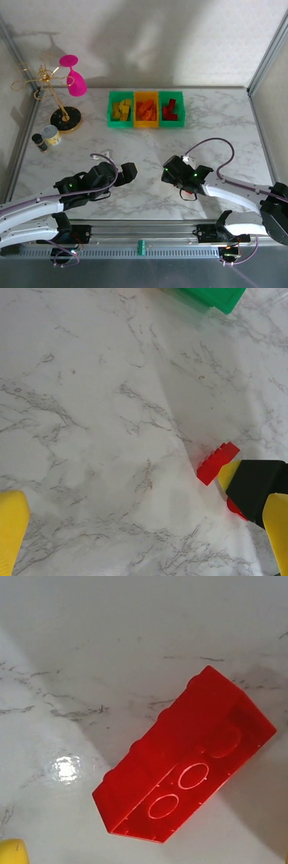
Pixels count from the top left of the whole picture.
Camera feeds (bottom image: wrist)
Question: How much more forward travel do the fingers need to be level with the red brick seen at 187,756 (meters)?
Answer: Estimated 0.020 meters.

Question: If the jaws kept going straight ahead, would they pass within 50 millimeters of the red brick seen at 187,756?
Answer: yes

